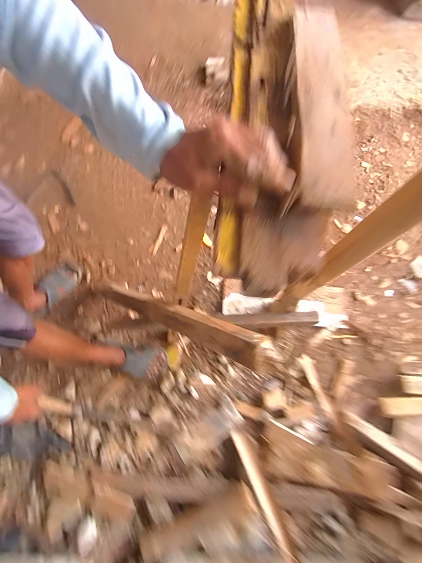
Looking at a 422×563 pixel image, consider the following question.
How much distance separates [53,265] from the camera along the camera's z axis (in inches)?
42.19

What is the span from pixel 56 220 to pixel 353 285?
4.319 feet

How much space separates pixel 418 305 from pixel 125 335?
122.0 centimetres

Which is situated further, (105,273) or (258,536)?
(105,273)

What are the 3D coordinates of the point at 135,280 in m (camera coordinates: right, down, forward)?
(-0.313, -0.005, 1.070)

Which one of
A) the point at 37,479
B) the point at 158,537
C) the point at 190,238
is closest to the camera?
the point at 190,238

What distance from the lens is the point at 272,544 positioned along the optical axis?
0.791 meters

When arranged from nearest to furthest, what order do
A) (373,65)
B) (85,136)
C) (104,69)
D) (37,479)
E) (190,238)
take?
(104,69), (190,238), (37,479), (85,136), (373,65)

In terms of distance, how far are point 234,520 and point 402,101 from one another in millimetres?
1992

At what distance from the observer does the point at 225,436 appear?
2.910 ft

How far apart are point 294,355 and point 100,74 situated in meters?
0.984

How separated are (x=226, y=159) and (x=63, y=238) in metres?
1.049

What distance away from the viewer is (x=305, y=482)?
821 millimetres

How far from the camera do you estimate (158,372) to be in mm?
937

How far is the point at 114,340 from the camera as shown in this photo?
3.245ft

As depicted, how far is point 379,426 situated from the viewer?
2.959 ft

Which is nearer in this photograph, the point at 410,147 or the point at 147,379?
the point at 147,379

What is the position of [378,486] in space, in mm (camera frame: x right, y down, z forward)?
(520, 637, 801)

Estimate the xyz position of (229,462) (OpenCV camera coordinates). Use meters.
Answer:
(0.063, 0.606, 0.865)

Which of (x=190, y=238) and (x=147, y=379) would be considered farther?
(x=147, y=379)

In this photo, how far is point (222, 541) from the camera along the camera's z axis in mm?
787

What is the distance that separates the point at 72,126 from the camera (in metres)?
1.271

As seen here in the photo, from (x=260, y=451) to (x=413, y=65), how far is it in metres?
2.127
